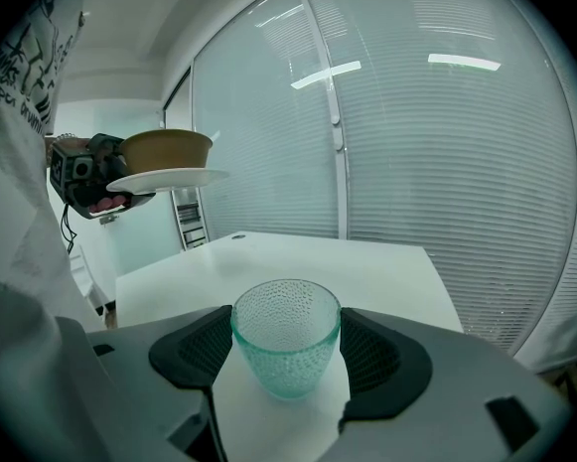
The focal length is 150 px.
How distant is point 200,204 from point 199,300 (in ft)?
3.381

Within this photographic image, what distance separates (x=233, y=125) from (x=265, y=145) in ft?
0.908

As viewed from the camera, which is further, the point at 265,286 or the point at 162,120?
the point at 162,120

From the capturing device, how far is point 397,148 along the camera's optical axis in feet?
1.284

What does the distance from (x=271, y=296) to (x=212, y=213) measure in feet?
3.557

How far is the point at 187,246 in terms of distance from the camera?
1.892 meters

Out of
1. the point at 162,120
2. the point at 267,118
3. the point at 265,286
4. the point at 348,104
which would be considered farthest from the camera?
the point at 162,120

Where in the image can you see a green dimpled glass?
(285,322)

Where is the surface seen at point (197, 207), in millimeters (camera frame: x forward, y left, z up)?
(2003, 1365, 363)

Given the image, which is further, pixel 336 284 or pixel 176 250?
pixel 176 250

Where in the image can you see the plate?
[169, 179]

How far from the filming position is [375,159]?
0.440m

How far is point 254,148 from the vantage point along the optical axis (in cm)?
68.5

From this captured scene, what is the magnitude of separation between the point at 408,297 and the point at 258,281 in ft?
0.918

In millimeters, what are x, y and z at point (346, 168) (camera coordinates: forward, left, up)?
(486, -203, 220)

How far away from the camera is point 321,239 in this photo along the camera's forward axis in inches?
20.35

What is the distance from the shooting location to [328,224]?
601 mm

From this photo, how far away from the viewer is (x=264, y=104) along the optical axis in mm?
586

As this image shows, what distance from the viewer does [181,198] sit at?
184.9 cm
